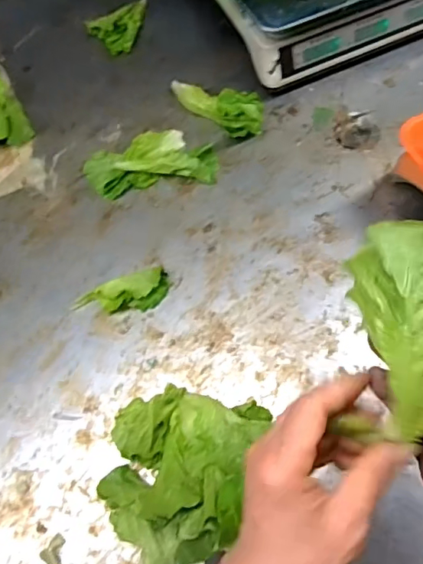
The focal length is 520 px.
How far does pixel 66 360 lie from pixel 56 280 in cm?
9.5

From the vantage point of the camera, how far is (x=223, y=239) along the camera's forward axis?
0.61m

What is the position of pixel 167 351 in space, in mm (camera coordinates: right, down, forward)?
(-43, 71, 559)

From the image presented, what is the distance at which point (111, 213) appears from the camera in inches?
24.85

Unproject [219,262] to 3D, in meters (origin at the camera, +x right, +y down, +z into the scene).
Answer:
(0.013, -0.025, 0.596)

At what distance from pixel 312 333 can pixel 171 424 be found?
0.567ft

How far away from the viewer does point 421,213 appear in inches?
23.25

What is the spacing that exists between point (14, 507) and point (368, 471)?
1.221ft

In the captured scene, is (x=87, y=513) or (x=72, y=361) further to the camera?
(x=72, y=361)

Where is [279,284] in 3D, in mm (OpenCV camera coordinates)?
(79, 0, 576)

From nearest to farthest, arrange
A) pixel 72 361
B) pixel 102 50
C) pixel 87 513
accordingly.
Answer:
pixel 87 513 < pixel 72 361 < pixel 102 50

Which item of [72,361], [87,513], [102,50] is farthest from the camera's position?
[102,50]

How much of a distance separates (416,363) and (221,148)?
446 mm

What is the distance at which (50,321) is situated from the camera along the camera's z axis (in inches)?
23.22

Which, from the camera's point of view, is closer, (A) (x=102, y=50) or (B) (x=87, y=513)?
(B) (x=87, y=513)

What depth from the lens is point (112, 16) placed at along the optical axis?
0.74 meters

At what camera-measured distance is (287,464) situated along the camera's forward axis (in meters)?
0.28

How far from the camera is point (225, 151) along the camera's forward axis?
2.113 feet

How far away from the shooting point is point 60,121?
0.69m

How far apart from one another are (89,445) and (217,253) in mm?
240

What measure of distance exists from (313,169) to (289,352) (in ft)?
0.76

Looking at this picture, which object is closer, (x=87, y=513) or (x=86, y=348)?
(x=87, y=513)

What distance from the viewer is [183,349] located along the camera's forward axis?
1.831ft
